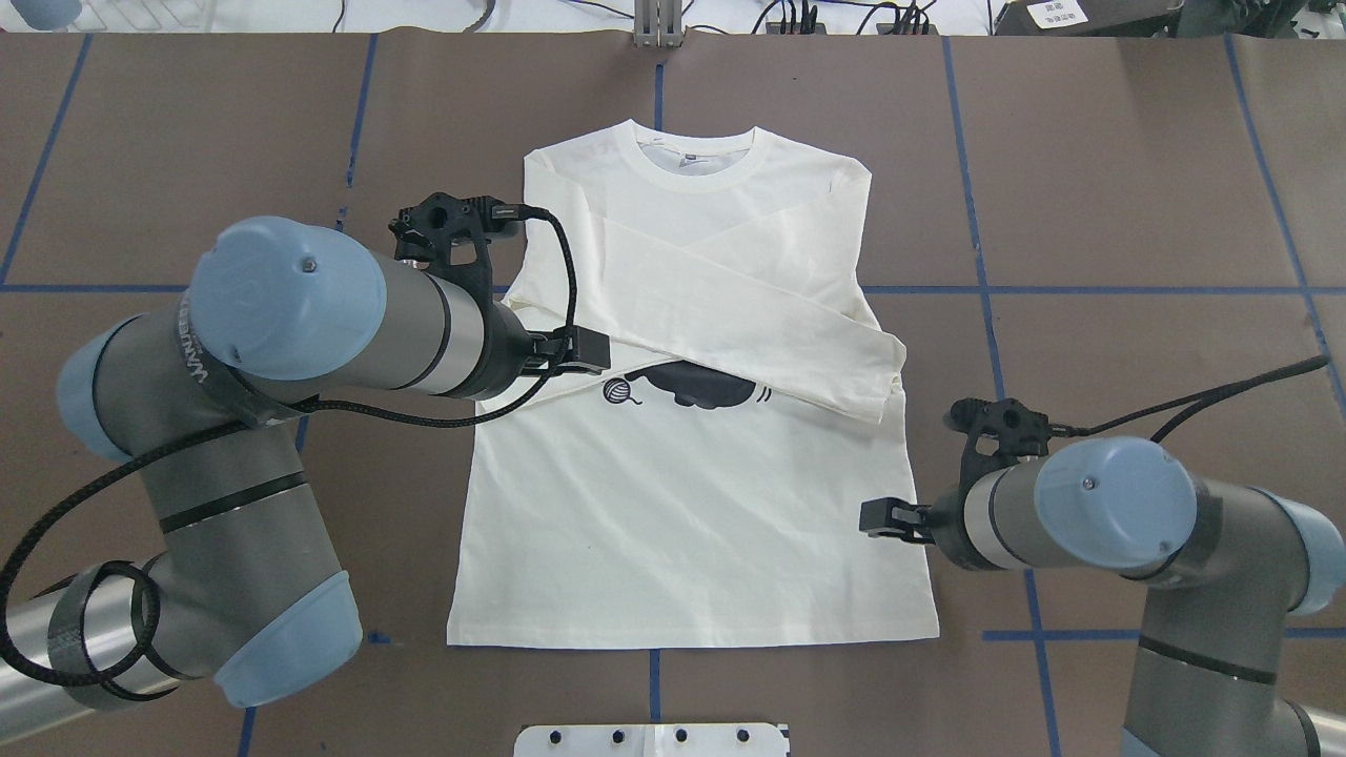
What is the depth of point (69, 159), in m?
0.950
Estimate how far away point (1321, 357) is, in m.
0.854
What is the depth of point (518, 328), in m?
0.516
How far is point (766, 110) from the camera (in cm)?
99.2
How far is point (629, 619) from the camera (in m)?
0.762
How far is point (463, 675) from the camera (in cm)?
74.0
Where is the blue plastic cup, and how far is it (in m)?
(40, 15), 1.077 m
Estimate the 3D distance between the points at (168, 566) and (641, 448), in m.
0.490
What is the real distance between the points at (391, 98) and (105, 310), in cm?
43.6
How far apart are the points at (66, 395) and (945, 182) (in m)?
0.924
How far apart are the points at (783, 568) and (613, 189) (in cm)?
51.1
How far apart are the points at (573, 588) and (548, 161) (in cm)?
53.3
